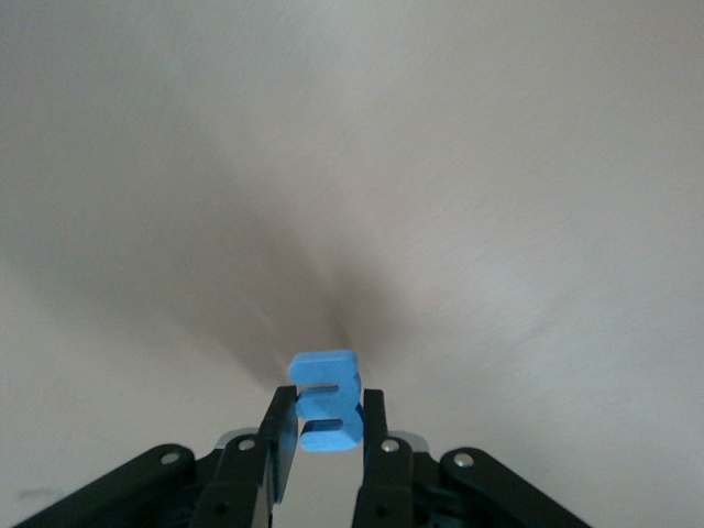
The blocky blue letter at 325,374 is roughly 2 cm across.
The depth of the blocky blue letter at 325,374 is 14 cm.
